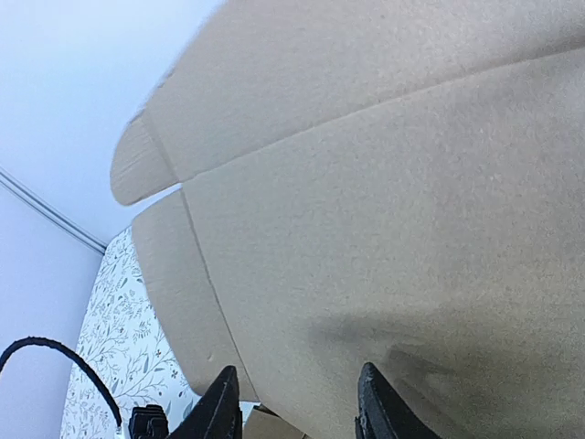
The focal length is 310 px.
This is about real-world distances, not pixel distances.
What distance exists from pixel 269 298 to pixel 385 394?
93mm

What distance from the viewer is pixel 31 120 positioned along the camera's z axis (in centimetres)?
52.7

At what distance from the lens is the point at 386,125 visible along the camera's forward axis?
102 mm

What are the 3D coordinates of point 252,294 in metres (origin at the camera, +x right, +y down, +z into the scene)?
(-0.023, 0.042, 0.168)

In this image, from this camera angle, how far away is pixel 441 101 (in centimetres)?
8.8

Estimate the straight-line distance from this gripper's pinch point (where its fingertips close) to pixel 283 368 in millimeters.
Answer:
81

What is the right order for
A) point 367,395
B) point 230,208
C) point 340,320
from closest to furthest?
point 367,395
point 340,320
point 230,208

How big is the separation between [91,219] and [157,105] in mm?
802

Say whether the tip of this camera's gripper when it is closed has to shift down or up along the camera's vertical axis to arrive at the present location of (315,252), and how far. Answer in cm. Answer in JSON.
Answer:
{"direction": "up", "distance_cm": 3.8}

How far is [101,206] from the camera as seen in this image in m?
0.748

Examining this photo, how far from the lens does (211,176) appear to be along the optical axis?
16.8 cm

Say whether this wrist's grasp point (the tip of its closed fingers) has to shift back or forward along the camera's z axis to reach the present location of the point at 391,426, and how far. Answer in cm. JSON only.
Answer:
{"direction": "back", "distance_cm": 3.1}

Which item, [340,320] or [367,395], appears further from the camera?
[340,320]

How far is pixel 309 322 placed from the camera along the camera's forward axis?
5.59 inches

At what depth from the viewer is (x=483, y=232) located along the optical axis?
8.6 centimetres

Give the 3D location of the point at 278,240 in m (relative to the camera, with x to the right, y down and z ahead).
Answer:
(-0.007, 0.011, 0.145)

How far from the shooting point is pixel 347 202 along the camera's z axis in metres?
0.117

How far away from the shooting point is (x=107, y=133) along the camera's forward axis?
58.4 cm

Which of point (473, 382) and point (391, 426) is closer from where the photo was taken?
point (391, 426)

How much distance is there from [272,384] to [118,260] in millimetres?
703

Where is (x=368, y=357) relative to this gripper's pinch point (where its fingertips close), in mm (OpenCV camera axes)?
(31, 7, 30)

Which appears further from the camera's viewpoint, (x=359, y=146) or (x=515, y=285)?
(x=359, y=146)

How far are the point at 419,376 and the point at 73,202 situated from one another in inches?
36.38

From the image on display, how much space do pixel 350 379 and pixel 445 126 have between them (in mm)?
116

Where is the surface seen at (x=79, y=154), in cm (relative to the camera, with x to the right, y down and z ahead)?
(-51.4, -15.2, 61.4)

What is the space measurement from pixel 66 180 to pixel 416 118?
865 mm

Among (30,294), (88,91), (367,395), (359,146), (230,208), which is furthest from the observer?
(30,294)
